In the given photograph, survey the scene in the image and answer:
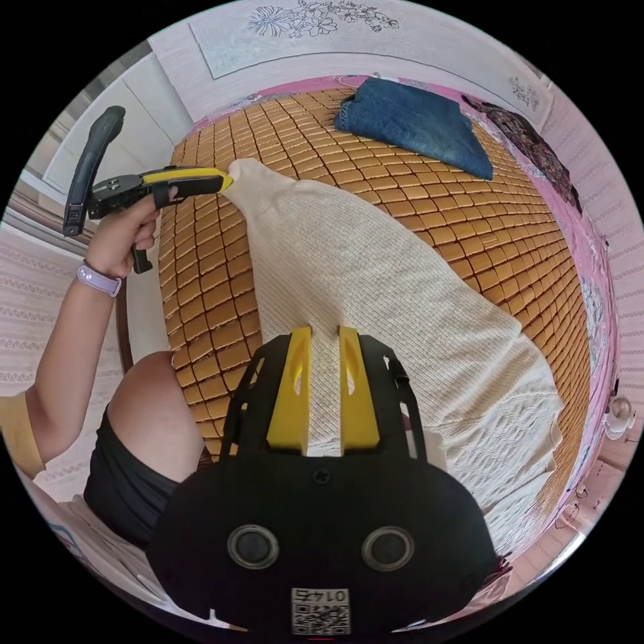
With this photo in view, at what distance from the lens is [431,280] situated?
0.166 m

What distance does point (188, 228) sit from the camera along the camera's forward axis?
195 millimetres

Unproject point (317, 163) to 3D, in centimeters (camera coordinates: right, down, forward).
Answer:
(-0.7, -21.6, 19.1)

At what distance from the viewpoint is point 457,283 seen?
16.4 centimetres

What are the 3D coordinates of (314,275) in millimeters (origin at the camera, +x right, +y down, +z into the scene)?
(-9, -51, 177)

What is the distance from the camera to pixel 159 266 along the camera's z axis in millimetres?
196

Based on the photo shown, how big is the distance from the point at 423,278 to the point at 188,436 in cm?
31.9

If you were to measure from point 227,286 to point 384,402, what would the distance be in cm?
18.6

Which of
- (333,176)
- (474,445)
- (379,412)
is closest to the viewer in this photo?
(379,412)

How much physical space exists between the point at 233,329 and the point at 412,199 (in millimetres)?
253

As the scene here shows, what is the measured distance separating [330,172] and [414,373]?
0.817 feet

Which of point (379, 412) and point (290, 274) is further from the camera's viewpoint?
point (290, 274)

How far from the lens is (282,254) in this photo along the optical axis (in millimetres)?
181

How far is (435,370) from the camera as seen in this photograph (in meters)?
0.158

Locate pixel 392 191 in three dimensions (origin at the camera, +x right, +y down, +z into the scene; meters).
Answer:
(0.082, -0.164, 0.182)

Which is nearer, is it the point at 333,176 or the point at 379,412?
the point at 379,412

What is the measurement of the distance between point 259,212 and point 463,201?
0.266m

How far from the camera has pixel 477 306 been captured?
0.161 meters

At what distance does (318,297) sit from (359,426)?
131mm

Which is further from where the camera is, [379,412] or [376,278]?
[376,278]

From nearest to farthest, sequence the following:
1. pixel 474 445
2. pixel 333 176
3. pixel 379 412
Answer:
pixel 379 412
pixel 474 445
pixel 333 176

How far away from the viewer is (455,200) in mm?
179

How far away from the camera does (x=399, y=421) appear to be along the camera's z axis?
6.2cm
